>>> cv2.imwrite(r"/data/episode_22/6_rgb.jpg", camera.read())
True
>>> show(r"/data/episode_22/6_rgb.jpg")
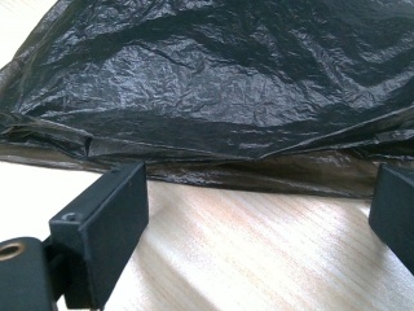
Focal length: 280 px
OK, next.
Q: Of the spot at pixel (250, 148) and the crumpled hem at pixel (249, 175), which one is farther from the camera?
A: The crumpled hem at pixel (249, 175).
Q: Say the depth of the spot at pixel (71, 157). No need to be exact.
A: Approx. 0.12m.
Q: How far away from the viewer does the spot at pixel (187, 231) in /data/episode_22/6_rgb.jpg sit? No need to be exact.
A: Approx. 0.13m.
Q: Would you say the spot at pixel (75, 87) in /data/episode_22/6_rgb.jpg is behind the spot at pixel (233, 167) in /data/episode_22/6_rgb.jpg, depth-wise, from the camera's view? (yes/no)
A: No.
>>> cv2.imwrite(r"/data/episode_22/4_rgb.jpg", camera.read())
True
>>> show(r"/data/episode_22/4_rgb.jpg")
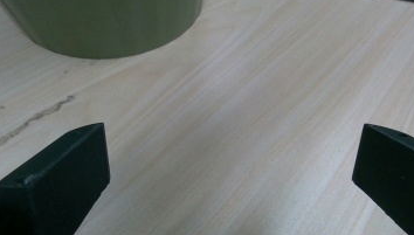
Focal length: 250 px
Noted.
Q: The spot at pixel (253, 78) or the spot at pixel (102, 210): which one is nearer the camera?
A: The spot at pixel (102, 210).
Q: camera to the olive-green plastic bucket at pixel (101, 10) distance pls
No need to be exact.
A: Approx. 0.15m.
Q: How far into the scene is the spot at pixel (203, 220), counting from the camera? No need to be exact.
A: Approx. 0.14m.
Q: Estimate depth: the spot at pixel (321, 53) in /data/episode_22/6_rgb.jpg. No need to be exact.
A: Approx. 0.11m.
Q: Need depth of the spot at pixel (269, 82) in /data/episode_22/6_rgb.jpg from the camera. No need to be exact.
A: Approx. 0.13m.
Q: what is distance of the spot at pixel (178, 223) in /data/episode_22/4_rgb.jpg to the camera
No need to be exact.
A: Approx. 0.14m.
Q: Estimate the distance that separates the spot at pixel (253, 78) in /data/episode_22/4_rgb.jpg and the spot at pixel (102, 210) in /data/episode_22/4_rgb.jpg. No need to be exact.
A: Approx. 0.13m.
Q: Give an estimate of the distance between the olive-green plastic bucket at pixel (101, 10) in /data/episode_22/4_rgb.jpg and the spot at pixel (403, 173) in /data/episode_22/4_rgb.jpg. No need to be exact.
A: Approx. 0.17m.
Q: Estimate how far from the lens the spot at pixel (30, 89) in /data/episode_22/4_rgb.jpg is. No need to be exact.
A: Approx. 0.17m.
